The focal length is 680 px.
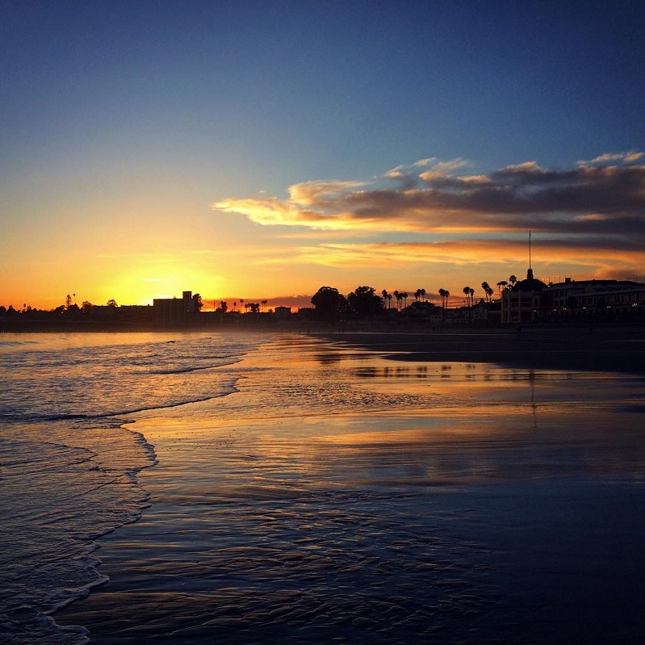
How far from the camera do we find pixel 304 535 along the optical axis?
6.57 metres

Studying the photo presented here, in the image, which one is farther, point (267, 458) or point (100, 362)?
point (100, 362)

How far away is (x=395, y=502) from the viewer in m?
7.77

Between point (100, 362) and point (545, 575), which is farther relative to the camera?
point (100, 362)

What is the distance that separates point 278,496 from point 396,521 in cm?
173

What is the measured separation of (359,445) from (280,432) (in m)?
2.09

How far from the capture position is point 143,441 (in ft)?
40.8

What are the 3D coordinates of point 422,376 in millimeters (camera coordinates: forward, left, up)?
(27683, -4091, -2216)

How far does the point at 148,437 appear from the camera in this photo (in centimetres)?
1304

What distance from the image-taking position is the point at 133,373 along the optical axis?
33.3 meters

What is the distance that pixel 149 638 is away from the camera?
4425 mm

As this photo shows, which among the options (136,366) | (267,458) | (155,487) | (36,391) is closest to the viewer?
(155,487)

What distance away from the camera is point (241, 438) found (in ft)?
41.0

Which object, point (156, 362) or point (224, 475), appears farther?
point (156, 362)

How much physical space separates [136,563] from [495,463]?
5.78 meters

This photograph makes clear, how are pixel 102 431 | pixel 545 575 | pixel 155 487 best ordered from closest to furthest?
pixel 545 575, pixel 155 487, pixel 102 431

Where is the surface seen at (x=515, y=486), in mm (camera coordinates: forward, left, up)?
(8434, -2403, -2043)

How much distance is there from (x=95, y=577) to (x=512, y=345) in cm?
5684

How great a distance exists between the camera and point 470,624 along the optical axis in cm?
455

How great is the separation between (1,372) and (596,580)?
3416 centimetres

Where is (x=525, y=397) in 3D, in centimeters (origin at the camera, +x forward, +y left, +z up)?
(1909, -571, -212)

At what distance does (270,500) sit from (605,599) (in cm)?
405

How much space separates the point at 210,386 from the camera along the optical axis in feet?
81.8
